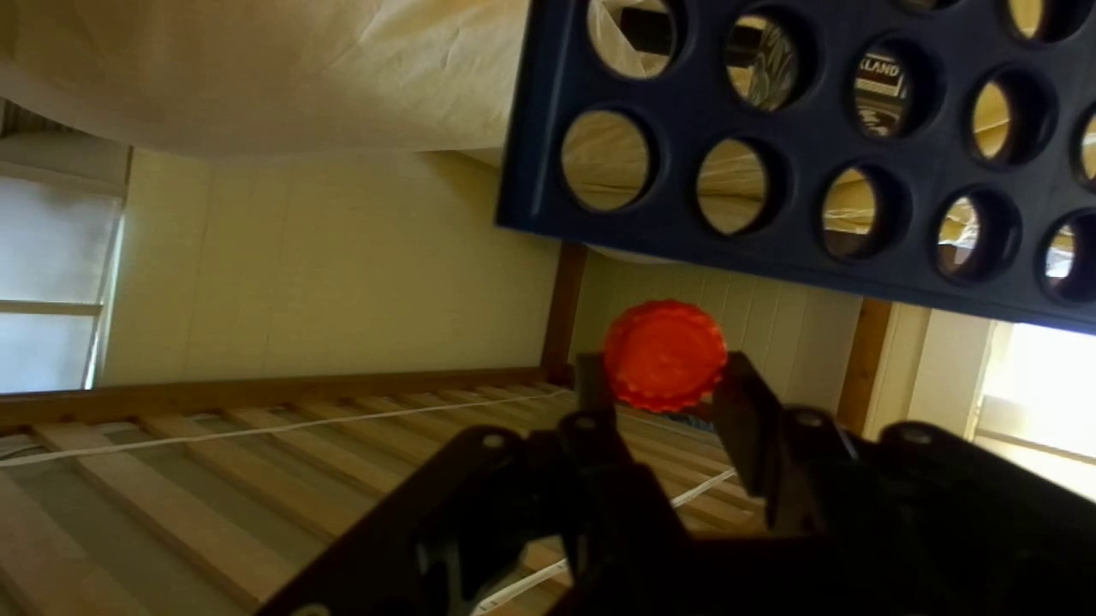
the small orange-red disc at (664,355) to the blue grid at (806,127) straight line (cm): 6.7
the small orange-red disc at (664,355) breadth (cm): 3.1
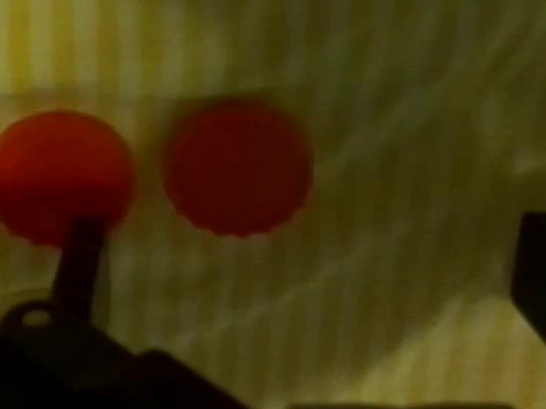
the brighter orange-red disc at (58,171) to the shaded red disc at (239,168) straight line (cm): 3.6
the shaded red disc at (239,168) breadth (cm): 3.0
